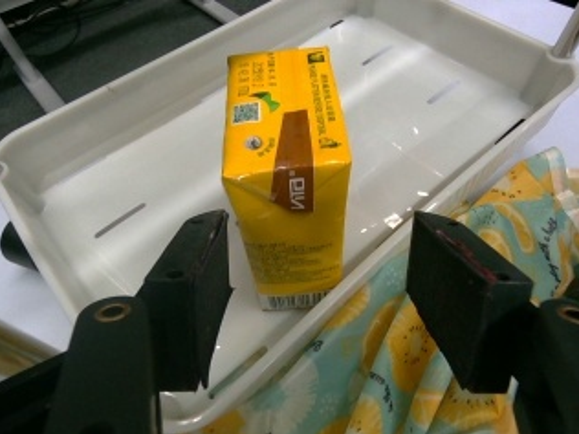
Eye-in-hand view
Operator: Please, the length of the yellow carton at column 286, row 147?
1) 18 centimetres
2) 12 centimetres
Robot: 2
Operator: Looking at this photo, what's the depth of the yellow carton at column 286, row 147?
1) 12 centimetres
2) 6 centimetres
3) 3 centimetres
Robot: 1
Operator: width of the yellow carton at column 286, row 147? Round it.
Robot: 4 centimetres
